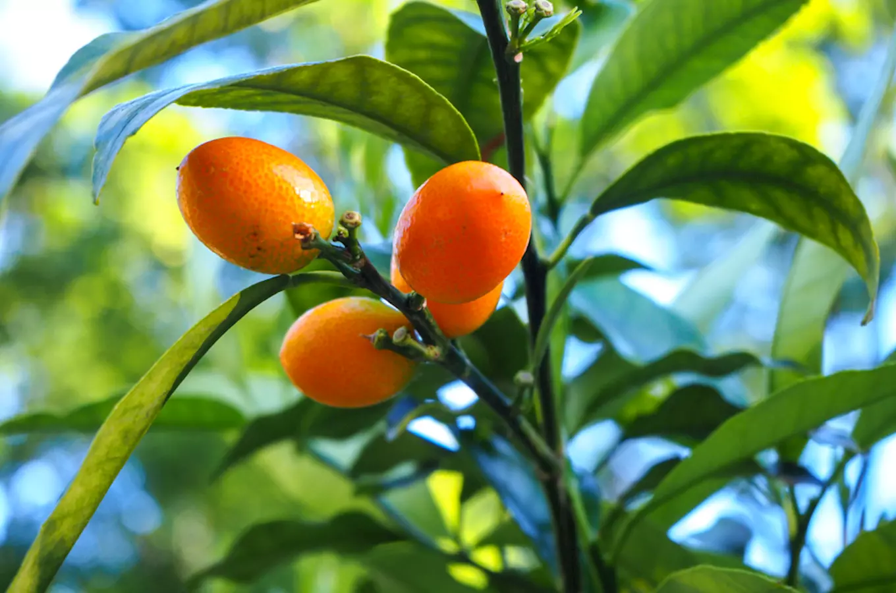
**Checking: how far is the ripe orange fruit @ x=253, y=203 from the long narrow leaf @ x=313, y=99?**
28mm

**Is the breadth of the ripe orange fruit @ x=253, y=203 smaller than 60mm? Answer yes or no.**
yes

**The tree branch @ x=427, y=333 is how far from the camera?**
266mm

**Give an estimate of the overall length of the tree branch @ x=427, y=333.**
80mm

**Looking at this photo, what's the depth of the ripe orange fruit @ x=253, y=203?**
240mm

